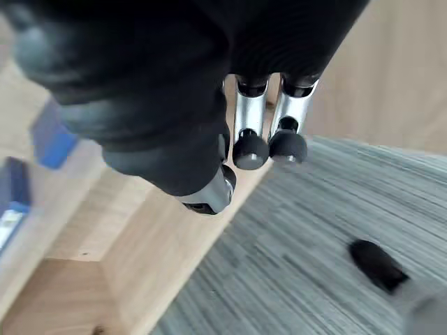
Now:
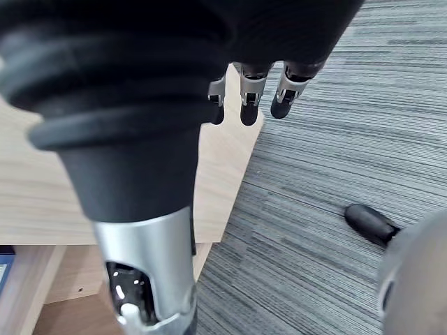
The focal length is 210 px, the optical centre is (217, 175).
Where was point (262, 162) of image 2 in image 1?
[282, 172]
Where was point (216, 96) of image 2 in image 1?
moved
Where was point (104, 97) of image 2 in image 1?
on the gripper
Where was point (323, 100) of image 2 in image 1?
hidden
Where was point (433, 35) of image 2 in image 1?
out of view
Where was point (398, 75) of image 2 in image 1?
out of view
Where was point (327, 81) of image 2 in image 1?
hidden
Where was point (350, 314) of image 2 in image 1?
out of view
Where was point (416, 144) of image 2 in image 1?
out of view
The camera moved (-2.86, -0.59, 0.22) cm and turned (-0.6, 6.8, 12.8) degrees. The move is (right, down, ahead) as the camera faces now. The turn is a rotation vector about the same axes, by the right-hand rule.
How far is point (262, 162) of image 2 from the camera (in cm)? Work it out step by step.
Same point in image 1: (282, 172)
Lens distortion: small
Corrected for the turn = (282, 172) rotated by (0.6, -6.8, -12.8) degrees = (253, 159)
Parallax in x = 253 − 262 = -9 px, too small to triangulate
Depth by eye ≈ 69.2 cm
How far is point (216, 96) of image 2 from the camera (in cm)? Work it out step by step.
Same point in image 1: it moved, so can't triangulate
Depth by eye ≈ 14.1 cm
